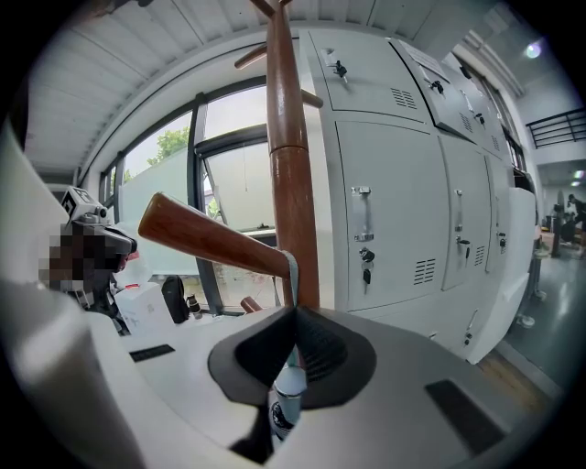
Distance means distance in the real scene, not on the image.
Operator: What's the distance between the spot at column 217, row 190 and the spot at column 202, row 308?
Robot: 1.158 m.
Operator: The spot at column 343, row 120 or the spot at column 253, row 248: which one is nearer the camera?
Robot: The spot at column 253, row 248.
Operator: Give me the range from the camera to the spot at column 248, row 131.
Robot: 0.908 m.
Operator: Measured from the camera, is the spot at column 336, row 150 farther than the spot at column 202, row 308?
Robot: No.
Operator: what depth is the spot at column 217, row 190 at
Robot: 1.202 m.
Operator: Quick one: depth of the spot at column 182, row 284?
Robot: 1.175 m.
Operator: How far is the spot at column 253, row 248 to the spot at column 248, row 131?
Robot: 1.212 m.
